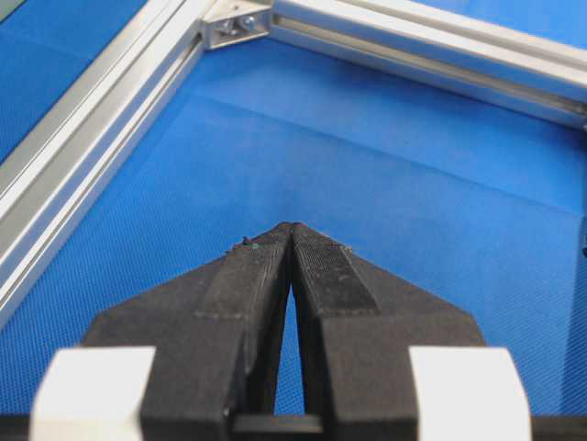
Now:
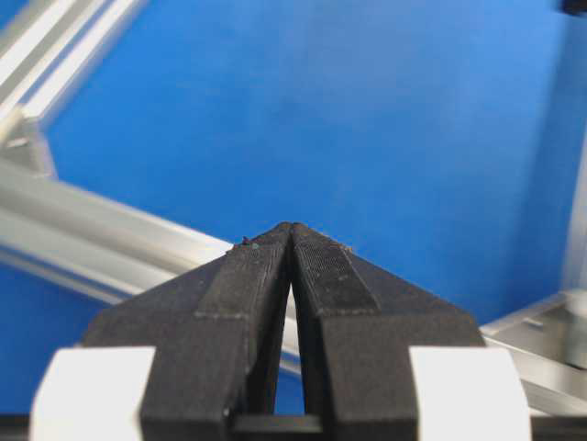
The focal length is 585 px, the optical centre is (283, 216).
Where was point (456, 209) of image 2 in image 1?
out of view
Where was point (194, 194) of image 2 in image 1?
out of view
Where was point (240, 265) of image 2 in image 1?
on the gripper
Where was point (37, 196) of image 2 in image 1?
out of view
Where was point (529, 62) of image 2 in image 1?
[547, 318]
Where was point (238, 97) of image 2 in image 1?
hidden
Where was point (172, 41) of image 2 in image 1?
[94, 297]
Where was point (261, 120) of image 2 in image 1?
hidden
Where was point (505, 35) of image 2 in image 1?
[516, 277]
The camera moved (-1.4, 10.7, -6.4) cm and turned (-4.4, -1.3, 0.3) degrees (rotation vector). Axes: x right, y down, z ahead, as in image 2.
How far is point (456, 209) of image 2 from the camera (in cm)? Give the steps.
Match in image 1: out of view, so can't triangulate
Depth by eye ≈ 26.2 cm
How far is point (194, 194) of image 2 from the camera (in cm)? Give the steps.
Match in image 1: out of view, so can't triangulate
Depth by eye ≈ 25.9 cm
